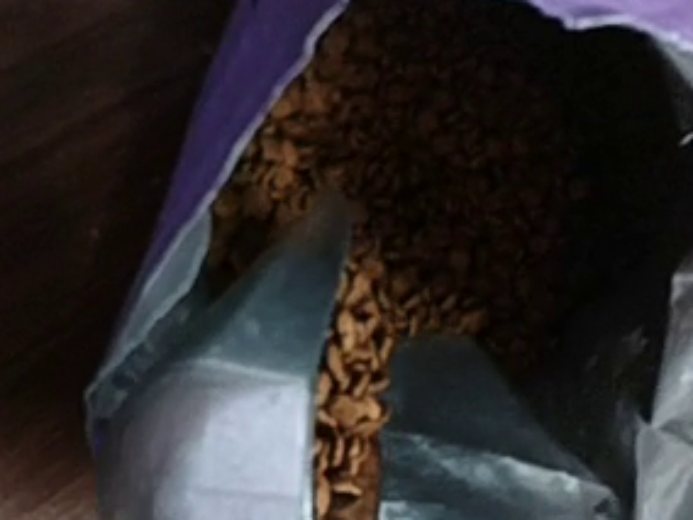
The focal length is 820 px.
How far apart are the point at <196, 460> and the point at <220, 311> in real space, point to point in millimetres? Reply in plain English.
Measured point to point, the point at <196, 460> and the point at <220, 311> are 26 mm apart.
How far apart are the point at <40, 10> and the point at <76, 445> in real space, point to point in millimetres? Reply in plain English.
Measured point to point, the point at <40, 10> and the point at <76, 445> are 107 mm apart.
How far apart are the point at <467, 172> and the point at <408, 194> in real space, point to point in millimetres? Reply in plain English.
Measured point to point, the point at <467, 172> and the point at <408, 194> are 24 mm apart.
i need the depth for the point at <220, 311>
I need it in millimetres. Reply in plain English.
Measured from the camera, the point at <220, 311> is 117 mm away.
